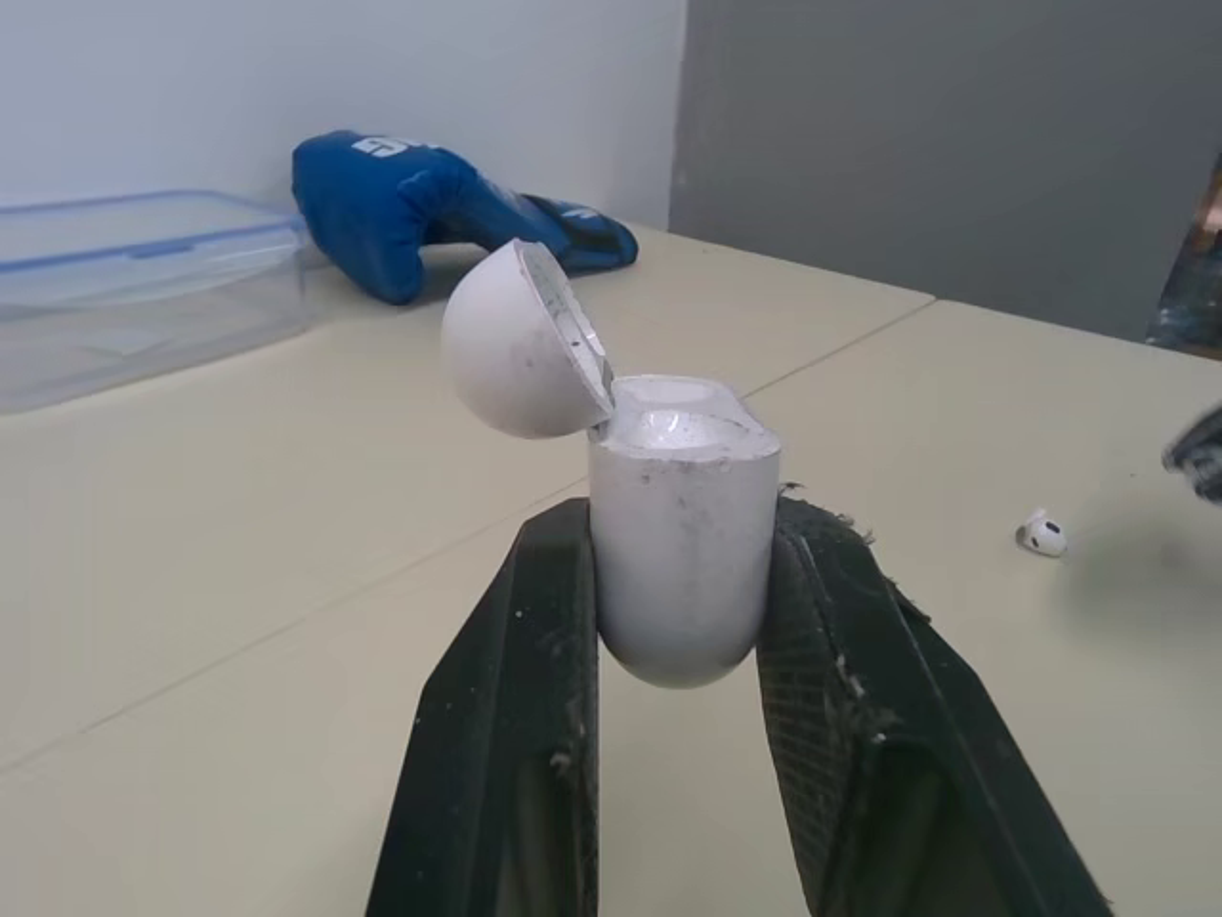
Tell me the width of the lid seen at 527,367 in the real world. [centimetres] 1.5
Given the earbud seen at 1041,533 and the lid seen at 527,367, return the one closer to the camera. lid
